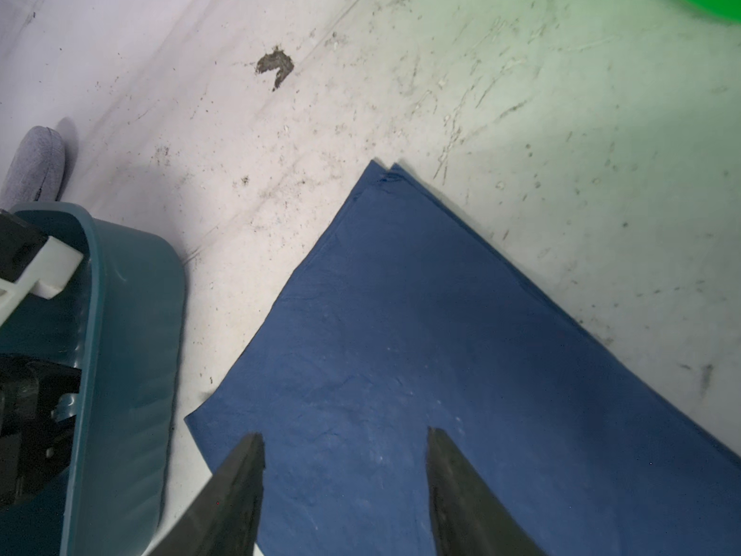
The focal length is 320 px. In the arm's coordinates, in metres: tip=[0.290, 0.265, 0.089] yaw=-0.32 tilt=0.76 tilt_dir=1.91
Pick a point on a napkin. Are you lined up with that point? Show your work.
Napkin: pixel (432, 358)
Spot straight below the gripper: (407, 390)
Error right in the picture ≈ 0.012 m
Error up in the picture ≈ 0.015 m
Picture right, in the arm's axes = (cos(yaw), sin(yaw)) = (cos(-0.32), sin(-0.32)) = (0.949, -0.315)
Picture up, in the arm's axes = (-sin(yaw), cos(yaw)) = (0.315, 0.949)
Move = error right × picture right + error up × picture up = 0.012 × (0.949, -0.315) + 0.015 × (0.315, 0.949) = (0.016, 0.010) m
Goal = tip + move = (0.290, 0.265) + (0.016, 0.010) = (0.306, 0.275) m
Length of the move = √(0.016² + 0.010²) = 0.019 m
Lined up (within 0.02 m)? 0.019 < 0.02, so yes
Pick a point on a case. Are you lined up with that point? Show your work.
Case: pixel (33, 171)
Spot straight below the gripper: (407, 390)
Error right in the picture ≈ -0.355 m
Error up in the picture ≈ 0.157 m
Picture right, in the arm's axes = (cos(yaw), sin(yaw)) = (cos(-0.32), sin(-0.32)) = (0.949, -0.315)
Picture up, in the arm's axes = (-sin(yaw), cos(yaw)) = (0.315, 0.949)
Move = error right × picture right + error up × picture up = -0.355 × (0.949, -0.315) + 0.157 × (0.315, 0.949) = (-0.287, 0.261) m
Goal = tip + move = (0.290, 0.265) + (-0.287, 0.261) = (0.003, 0.526) m
Length of the move = √((-0.287)² + 0.261²) = 0.388 m
Lined up (within 0.02 m)? 0.388 ≥ 0.02, so no
